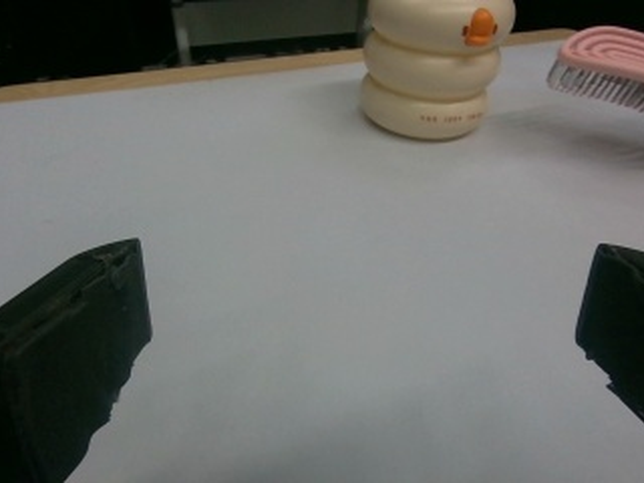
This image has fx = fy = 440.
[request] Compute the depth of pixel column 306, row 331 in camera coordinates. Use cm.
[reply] 19.5
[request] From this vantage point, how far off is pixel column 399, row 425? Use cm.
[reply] 16.4
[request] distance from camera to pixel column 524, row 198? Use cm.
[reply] 28.4
